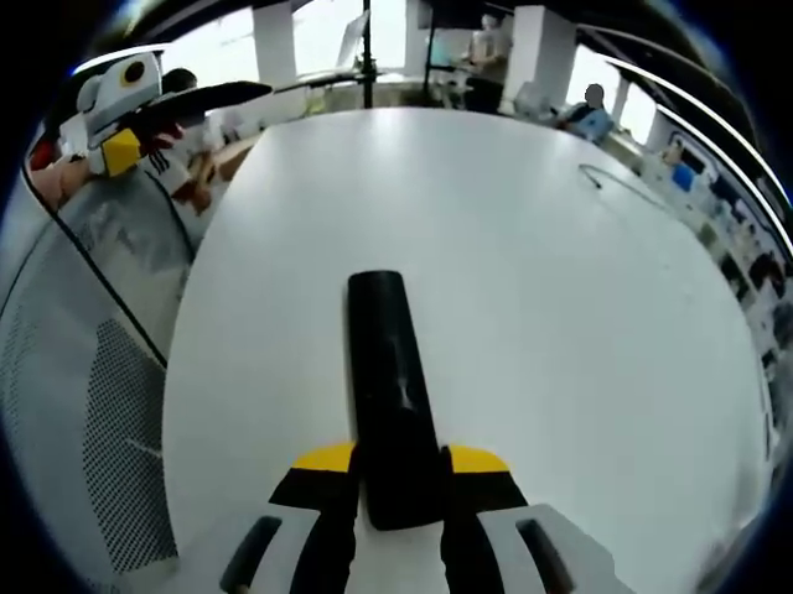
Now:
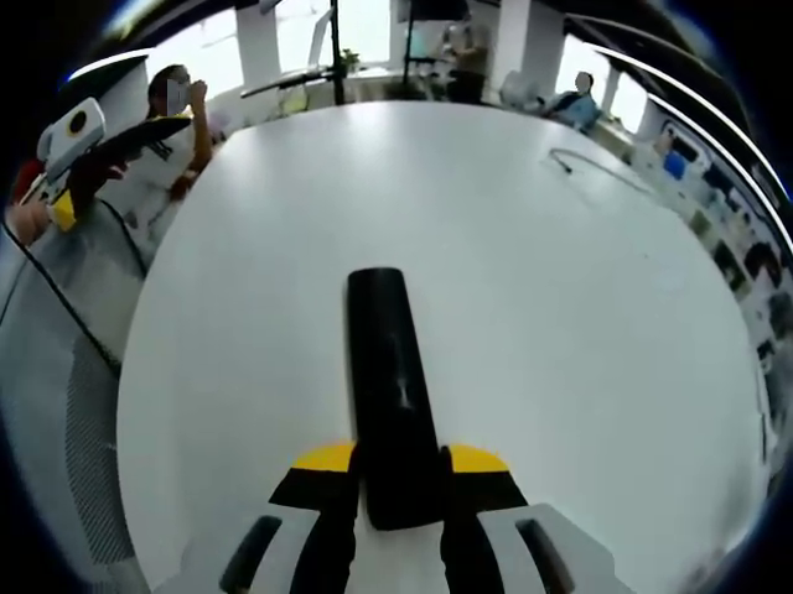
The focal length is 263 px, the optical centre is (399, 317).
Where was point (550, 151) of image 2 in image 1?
[565, 162]
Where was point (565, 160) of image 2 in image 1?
[579, 170]
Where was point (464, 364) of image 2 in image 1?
[541, 345]
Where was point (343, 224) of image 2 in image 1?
[409, 221]
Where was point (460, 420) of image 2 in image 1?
[546, 392]
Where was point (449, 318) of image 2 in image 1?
[523, 307]
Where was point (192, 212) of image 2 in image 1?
[228, 202]
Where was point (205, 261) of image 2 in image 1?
[259, 250]
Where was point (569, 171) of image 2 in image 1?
[585, 181]
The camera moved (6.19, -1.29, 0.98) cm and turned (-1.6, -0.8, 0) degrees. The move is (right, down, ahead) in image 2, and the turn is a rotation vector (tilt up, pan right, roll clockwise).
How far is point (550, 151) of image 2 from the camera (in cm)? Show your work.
Match in image 1: (565, 162)
Lens distortion: too large to triangulate
Depth by eye ≈ 39.4 cm
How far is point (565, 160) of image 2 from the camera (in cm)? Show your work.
Match in image 1: (579, 170)
Lens distortion: too large to triangulate
Depth by eye ≈ 38.2 cm
